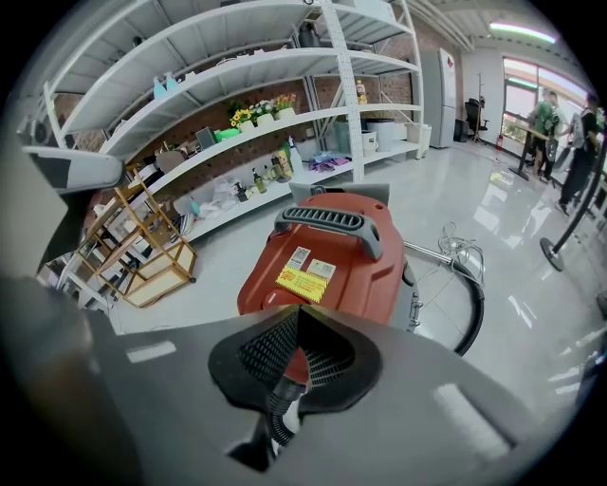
Operator: Which of the spot at x=416, y=192 and the grey handle at pixel x=328, y=220 is at the front, depth-wise?
A: the spot at x=416, y=192
B: the grey handle at pixel x=328, y=220
Robot: B
Operator: how far away is the spot at x=416, y=192 from the grey handle at pixel x=328, y=220
A: 112.3 cm
B: 56.4 cm
Robot: A
Operator: the spot at x=429, y=203 or the spot at x=429, y=244 nearer to camera
A: the spot at x=429, y=203
B: the spot at x=429, y=244
Robot: B
Operator: Let me know the depth of the spot at x=350, y=123.
A: 80.2 cm
B: 56.2 cm
C: 39.4 cm
D: 114.5 cm
Robot: A
Operator: How far into the scene is the spot at x=191, y=298, counting from the camera?
A: 70.0 cm
B: 35.9 cm
Robot: A
Operator: So which is further, the spot at x=232, y=226 or the spot at x=400, y=123?
A: the spot at x=232, y=226
B: the spot at x=400, y=123
Robot: B
